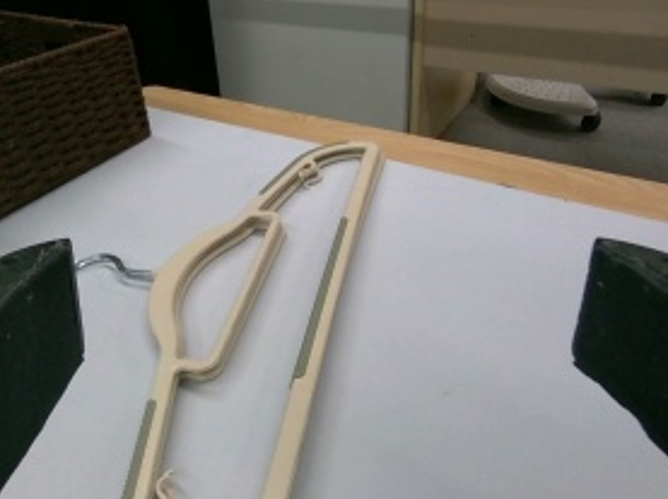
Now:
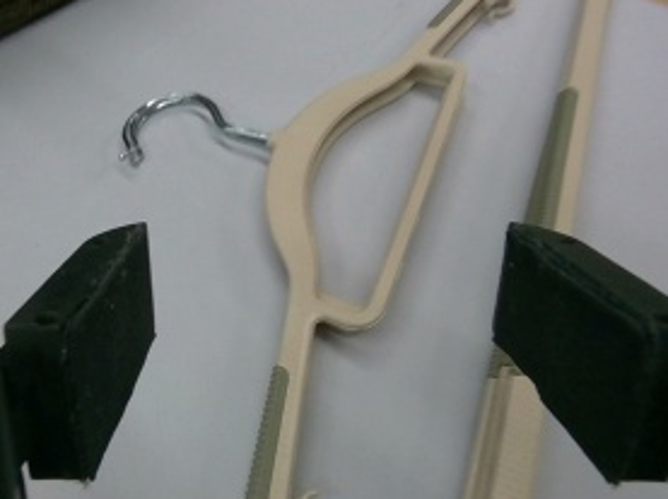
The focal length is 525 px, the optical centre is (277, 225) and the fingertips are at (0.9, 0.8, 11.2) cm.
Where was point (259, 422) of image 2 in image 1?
[137, 437]
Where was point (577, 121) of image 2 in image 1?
[346, 235]
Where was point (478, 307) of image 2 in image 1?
[288, 353]
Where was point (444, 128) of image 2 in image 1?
[264, 251]
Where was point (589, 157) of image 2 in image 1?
[359, 258]
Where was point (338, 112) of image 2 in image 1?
[200, 248]
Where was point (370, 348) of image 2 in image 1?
[217, 389]
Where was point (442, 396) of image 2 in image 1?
[261, 407]
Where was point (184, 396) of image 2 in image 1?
[87, 433]
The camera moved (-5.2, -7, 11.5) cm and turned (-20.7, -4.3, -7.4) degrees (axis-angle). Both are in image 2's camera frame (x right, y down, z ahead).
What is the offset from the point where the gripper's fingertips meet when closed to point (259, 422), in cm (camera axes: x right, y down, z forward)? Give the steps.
In image 1: (137, 437)
Lens distortion: small
With the camera's turn undone = (137, 437) rotated by (20.7, 4.3, 7.4) degrees = (174, 220)
Parallax in y = 220 − 422 = -202 px
Pixels from centre = 220 − 225 = -5 px
Depth = (focal length × move down − pixels from centre × move ahead) ÷ parallax = (525 × (-7) − (-5) × 11.5) ÷ (-202) = (-3675 − (-57.5)) ÷ (-202) = -3617.5 ÷ (-202) = 17.9 cm
Right of the camera = (x − centre x) × depth ÷ focal length = (259 − 277) × 17.9 ÷ 525 = -0.6 cm
Down from the camera = (y − centre y) × depth ÷ focal length = (422 − 225) × 17.9 ÷ 525 = 6.7 cm
From the fingertips = (right, down, depth) − fingertips = (-0.6, 6.7, 17.9) − (0.9, 0.8, 11.2) = (-1.5, 5.9, 6.7) cm
Would the fingertips close on that exact spot? no
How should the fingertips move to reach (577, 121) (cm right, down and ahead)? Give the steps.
In image 1: (346, 235)
Lens distortion: small
With the camera's turn undone = (346, 235) rotated by (20.7, 4.3, 7.4) degrees = (403, 50)
Parallax in x = 403 − 577 = -174 px
Pixels from centre = 403 − 277 = 126 px
Depth = (focal length × move right − pixels from centre × move ahead) ÷ parallax = (525 × (-5.2) − 126 × 11.5) ÷ (-174) = (-2730 − 1449) ÷ (-174) = -4179 ÷ (-174) = 24.0 cm
Right of the camera = (x − centre x) × depth ÷ focal length = (577 − 277) × 24.0 ÷ 525 = 13.7 cm
Down from the camera = (y − centre y) × depth ÷ focal length = (121 − 225) × 24.0 ÷ 525 = -4.8 cm
From the fingertips = (right, down, depth) − fingertips = (13.7, -4.8, 24.0) − (0.9, 0.8, 11.2) = (12.8, -5.6, 12.8) cm
Would the fingertips close on that exact spot? no
